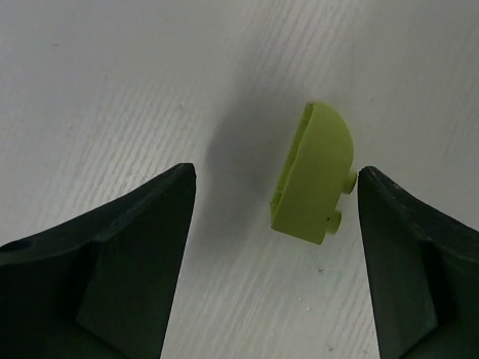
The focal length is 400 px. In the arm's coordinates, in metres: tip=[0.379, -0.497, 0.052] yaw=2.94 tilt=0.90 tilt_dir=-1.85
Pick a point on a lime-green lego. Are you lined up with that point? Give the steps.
Lime-green lego: pixel (315, 173)
Going straight down, the gripper lands at: (271, 170)
Error right in the picture ≈ 0.013 m
Error up in the picture ≈ 0.002 m
Picture right, in the arm's axes = (cos(yaw), sin(yaw)) = (cos(2.94), sin(2.94)) = (-0.980, 0.200)
Picture up, in the arm's axes = (-sin(yaw), cos(yaw)) = (-0.200, -0.980)
Move = error right × picture right + error up × picture up = 0.013 × (-0.980, 0.200) + 0.002 × (-0.200, -0.980) = (-0.013, 0.001) m
Goal = tip + move = (0.379, -0.497) + (-0.013, 0.001) = (0.366, -0.496) m
Distance to move = √((-0.013)² + 0.001²) = 0.013 m
Lined up (within 0.02 m)? 0.013 < 0.02, so yes
